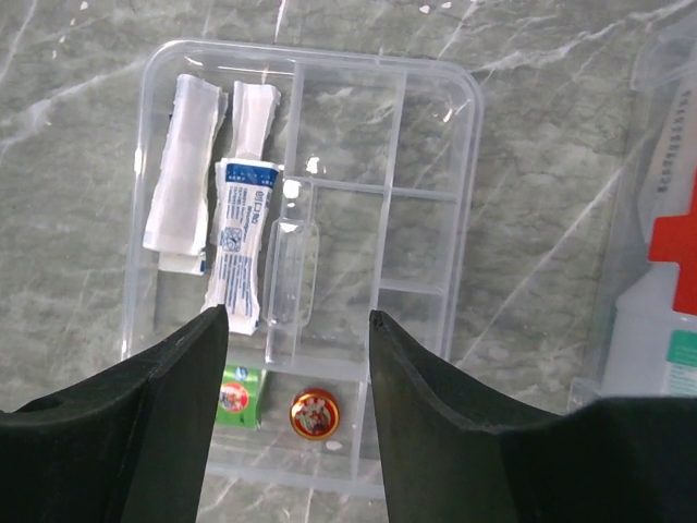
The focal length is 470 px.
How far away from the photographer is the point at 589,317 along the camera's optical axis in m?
0.248

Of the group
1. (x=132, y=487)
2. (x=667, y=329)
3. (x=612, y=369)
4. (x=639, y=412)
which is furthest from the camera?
(x=612, y=369)

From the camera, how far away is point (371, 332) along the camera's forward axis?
13.5cm

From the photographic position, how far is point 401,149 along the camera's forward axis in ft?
0.787

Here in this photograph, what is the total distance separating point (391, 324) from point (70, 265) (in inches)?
7.79

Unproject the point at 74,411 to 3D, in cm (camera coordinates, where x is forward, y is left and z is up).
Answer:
(6.5, 4.0, -2.2)

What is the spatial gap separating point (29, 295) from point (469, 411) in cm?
25.6

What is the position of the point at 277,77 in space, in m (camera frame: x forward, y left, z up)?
(0.236, 0.036, 0.093)

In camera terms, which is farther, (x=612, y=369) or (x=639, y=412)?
(x=612, y=369)

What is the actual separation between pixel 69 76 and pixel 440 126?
0.193 meters

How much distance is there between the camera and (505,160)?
0.241 m

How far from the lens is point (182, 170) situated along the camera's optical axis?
219 millimetres

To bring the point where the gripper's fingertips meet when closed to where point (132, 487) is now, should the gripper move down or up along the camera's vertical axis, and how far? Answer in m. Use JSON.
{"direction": "down", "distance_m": 0.017}

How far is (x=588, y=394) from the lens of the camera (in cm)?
25.1

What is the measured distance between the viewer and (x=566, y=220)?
0.244 m

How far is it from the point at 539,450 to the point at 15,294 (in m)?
0.281

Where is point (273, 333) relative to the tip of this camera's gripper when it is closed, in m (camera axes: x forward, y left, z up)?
(0.096, 0.022, -0.020)

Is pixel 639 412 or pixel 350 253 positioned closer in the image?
pixel 639 412

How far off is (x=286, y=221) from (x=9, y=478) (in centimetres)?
20.0

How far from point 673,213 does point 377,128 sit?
133 mm

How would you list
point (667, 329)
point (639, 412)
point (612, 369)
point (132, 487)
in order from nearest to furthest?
1. point (639, 412)
2. point (132, 487)
3. point (667, 329)
4. point (612, 369)

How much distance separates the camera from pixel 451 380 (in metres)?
0.090

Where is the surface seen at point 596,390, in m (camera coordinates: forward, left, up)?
(0.250, -0.126, -0.066)

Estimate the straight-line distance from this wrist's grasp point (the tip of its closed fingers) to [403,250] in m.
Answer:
0.108

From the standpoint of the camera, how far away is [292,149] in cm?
23.8

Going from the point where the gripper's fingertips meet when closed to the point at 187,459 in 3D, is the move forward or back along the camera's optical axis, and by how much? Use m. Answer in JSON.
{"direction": "back", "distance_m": 0.047}

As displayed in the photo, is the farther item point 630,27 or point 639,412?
point 630,27
